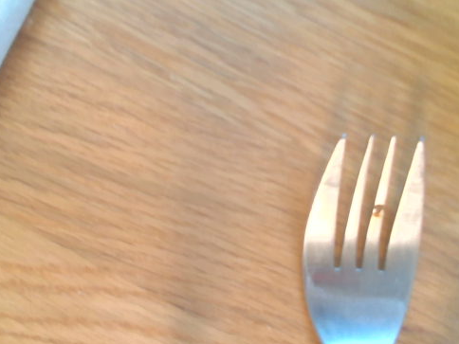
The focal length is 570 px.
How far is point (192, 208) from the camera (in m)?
0.170
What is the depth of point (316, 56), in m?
0.169
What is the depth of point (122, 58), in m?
0.169
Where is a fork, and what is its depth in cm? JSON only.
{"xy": [357, 304], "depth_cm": 17.1}
